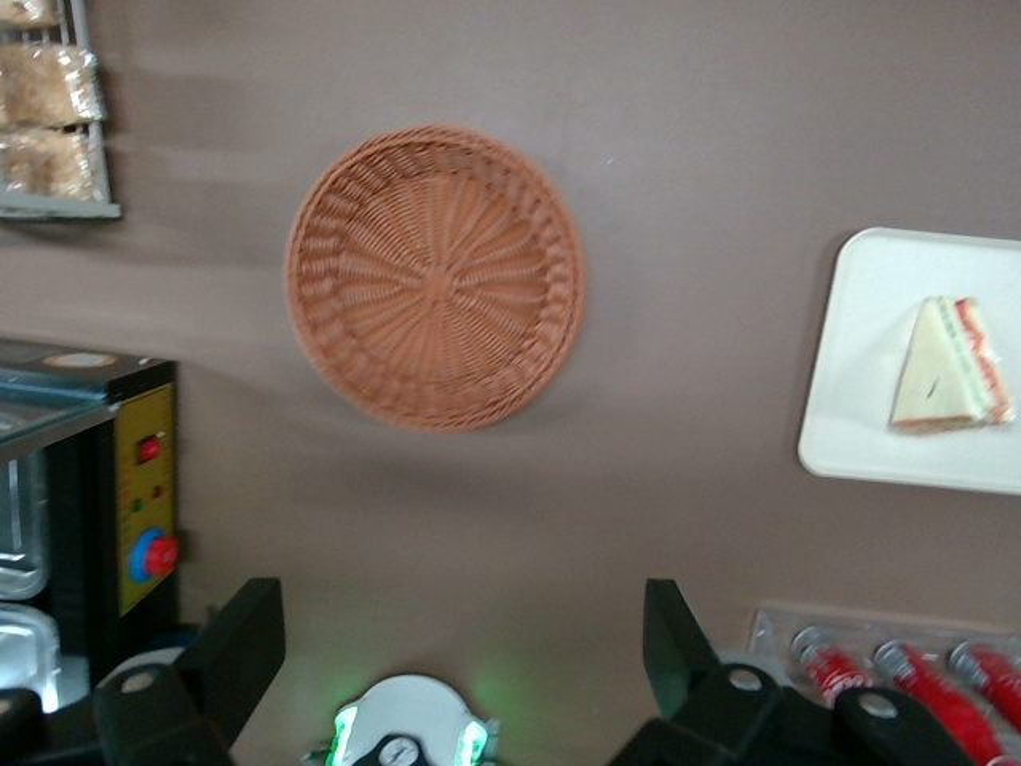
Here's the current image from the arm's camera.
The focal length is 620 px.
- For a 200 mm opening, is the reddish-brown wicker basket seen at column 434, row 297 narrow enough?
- No.
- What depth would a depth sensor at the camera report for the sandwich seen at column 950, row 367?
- Approximately 595 mm.
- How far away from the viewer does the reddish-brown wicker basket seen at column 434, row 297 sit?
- Approximately 648 mm.
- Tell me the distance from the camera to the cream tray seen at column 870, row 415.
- Approximately 671 mm.
